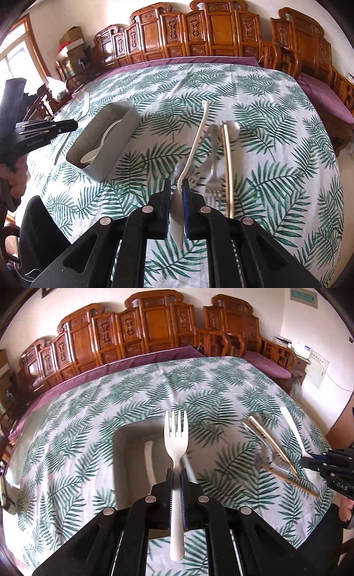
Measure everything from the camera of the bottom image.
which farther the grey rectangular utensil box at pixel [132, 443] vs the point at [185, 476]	the grey rectangular utensil box at pixel [132, 443]
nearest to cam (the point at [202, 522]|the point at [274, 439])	the point at [202, 522]
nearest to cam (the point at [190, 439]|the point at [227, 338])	the point at [190, 439]
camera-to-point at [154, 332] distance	92 cm
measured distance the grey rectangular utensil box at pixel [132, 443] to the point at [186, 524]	24 cm
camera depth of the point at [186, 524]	7 cm
